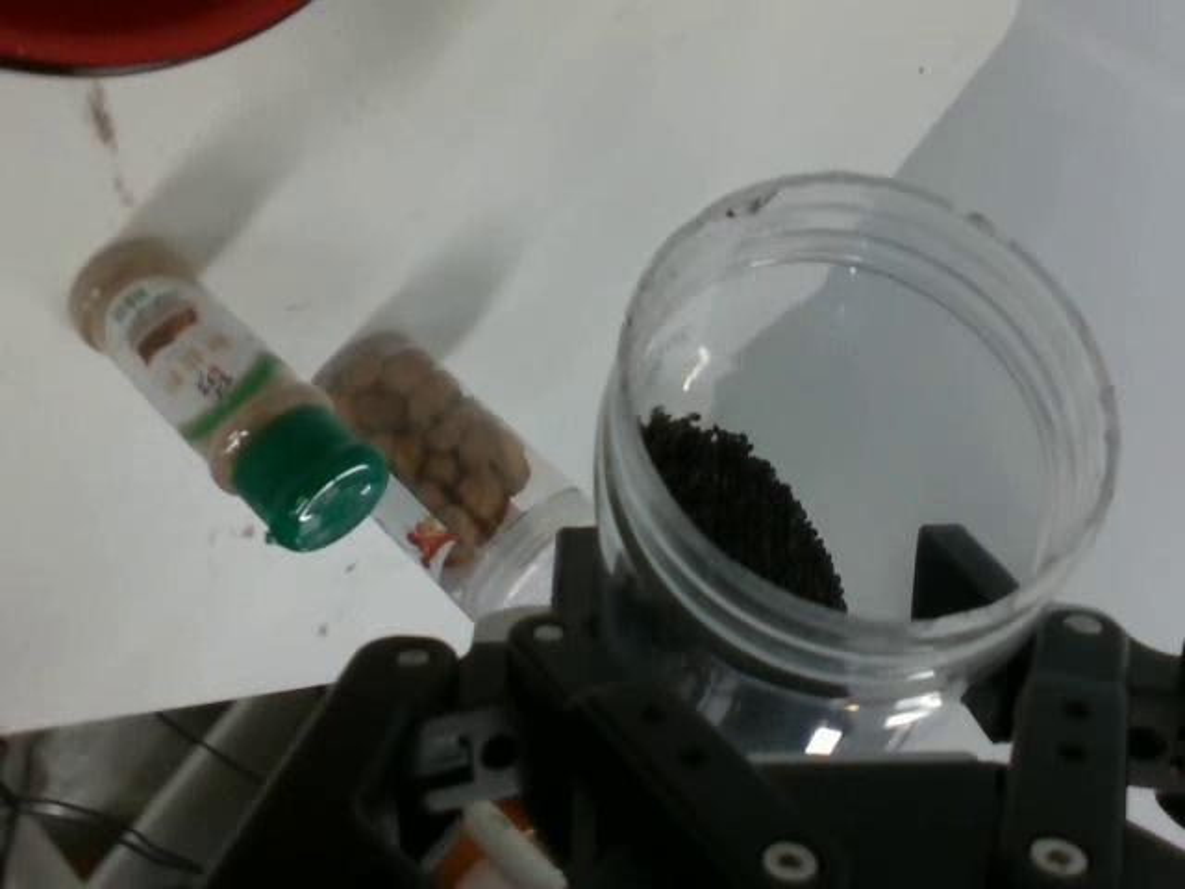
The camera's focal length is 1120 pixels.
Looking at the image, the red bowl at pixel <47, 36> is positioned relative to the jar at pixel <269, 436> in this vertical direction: up.
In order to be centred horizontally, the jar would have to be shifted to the right.
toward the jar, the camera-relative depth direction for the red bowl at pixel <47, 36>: farther
